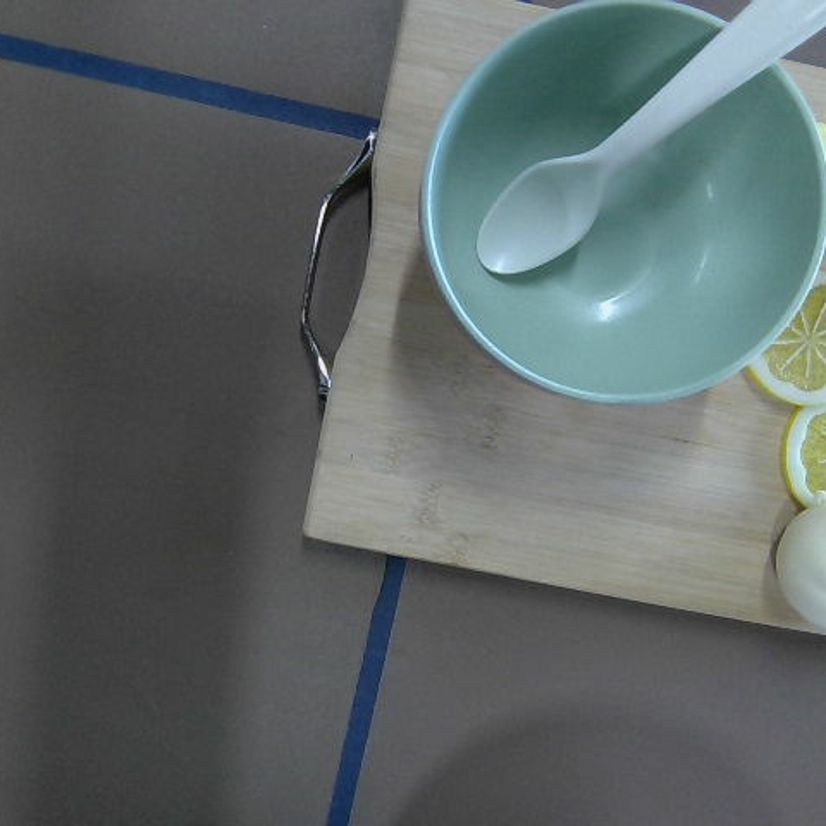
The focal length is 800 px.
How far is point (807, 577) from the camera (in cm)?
33.3
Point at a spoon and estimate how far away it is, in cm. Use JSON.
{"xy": [548, 207], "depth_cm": 30.2}
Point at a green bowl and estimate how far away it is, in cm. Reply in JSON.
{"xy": [694, 271], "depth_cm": 30.7}
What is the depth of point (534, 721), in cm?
36.0
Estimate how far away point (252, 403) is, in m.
0.347
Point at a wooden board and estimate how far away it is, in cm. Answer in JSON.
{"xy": [453, 463], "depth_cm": 34.2}
